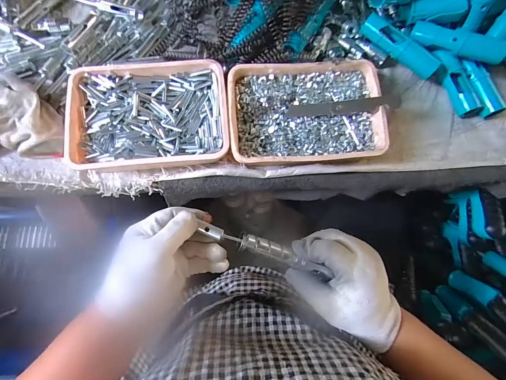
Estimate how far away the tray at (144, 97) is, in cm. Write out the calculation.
Opposite edges: (64, 121), (227, 111)
True size ≈ 21.8 cm
Size in the image = √((227 − 64)² + (121 − 111)²) = 163 px
Focal length ≈ 270 px
Distance = focal length × true size ÷ size in the image = 270 × 21.8 ÷ 163 = 36.1 cm
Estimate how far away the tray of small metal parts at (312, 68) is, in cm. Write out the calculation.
Opposite edges: (228, 115), (386, 110)
True size ≈ 21.6 cm
Size in the image = √((386 − 228)² + (115 − 110)²) = 158 px
Distance = focal length × true size ÷ size in the image = 270 × 21.6 ÷ 158 = 36.9 cm
